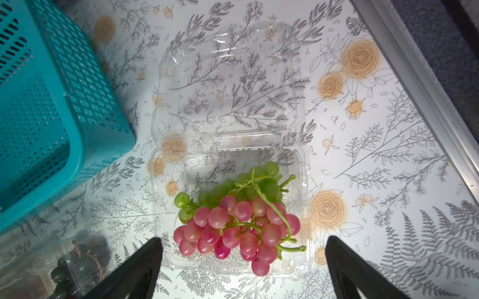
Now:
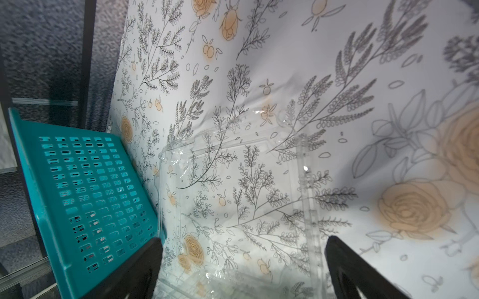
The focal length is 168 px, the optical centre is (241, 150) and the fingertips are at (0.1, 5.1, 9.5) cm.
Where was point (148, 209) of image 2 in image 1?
[118, 114]
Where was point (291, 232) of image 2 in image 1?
[271, 109]
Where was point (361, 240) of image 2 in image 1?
[309, 105]
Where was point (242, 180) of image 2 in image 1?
[242, 77]
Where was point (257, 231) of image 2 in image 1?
[246, 114]
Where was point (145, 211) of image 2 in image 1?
[115, 114]
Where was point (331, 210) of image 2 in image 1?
[297, 91]
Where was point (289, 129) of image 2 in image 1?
[281, 44]
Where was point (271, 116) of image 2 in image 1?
[272, 36]
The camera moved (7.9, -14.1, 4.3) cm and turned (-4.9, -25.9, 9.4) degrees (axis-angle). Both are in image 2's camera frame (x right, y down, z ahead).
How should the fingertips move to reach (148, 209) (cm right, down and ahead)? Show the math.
Match in image 1: (118, 114)
Lens distortion: small
Without the rotation = (118, 114) rotated by (4.9, 25.9, -9.4) degrees = (205, 118)
Shift in y = 118 - 209 = -91 px
Pixels from centre = 118 - 150 = -32 px
Depth = (focal length × move down - pixels from centre × move ahead) / shift = (168 × (-14.1) - (-32) × 4.3) / (-91) = (-2368.8 - (-137.6)) / (-91) = -2231.2 / (-91) = 24.5 cm
Right of the camera ≈ -13.6 cm
Down from the camera ≈ 8.0 cm
From the fingertips = (right, down, depth) - fingertips = (-13.6, 8.0, 24.5) - (0.1, 5.1, 9.5) = (-13.7, 2.9, 15.0) cm
Between the fingers? no
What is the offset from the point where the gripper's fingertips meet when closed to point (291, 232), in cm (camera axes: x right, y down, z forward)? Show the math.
Match in image 1: (271, 109)
Lens distortion: small
Without the rotation = (271, 109) rotated by (4.9, 25.9, -9.4) degrees = (354, 70)
Shift in y = 70 - 232 = -162 px
Pixels from centre = 70 - 150 = -80 px
Depth = (focal length × move down - pixels from centre × move ahead) / shift = (168 × (-14.1) - (-80) × 4.3) / (-162) = (-2368.8 - (-344)) / (-162) = -2024.8 / (-162) = 12.5 cm
Right of the camera ≈ 3.7 cm
Down from the camera ≈ 5.7 cm
From the fingertips = (right, down, depth) - fingertips = (3.7, 5.7, 12.5) - (0.1, 5.1, 9.5) = (3.6, 0.6, 3.0) cm
Between the fingers? no
